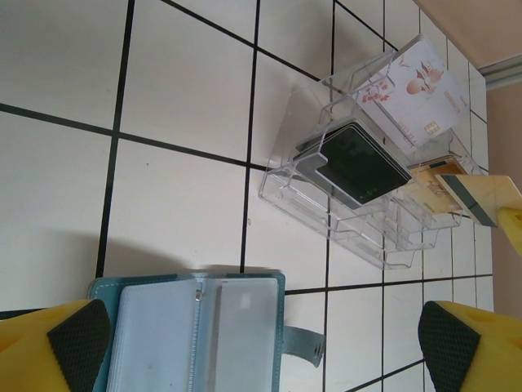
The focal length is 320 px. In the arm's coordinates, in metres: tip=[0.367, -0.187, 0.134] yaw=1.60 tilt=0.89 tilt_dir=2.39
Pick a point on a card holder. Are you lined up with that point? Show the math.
Card holder: at (195, 327)
Going straight down, the gripper lands at: (133, 278)
Gap right in the image ~ 0.041 m
Gap up in the image ~ -0.033 m
Image right, in the arm's axes = (cos(yaw), sin(yaw)) = (cos(1.60), sin(1.60)) = (-0.029, 1.000)
Image up, in the arm's axes = (-sin(yaw), cos(yaw)) = (-1.000, -0.029)
Move = gap right * image right + gap up * image up = 0.041 * (-0.029, 1.000) + (-0.033) * (-1.000, -0.029) = (0.032, 0.042) m
Target = tip + move = (0.367, -0.187) + (0.032, 0.042) = (0.399, -0.145) m
Length of the move = sqrt(0.032**2 + 0.042**2) = 0.053 m
Lined up (within 0.02 m)? 0.053 >= 0.02, so no
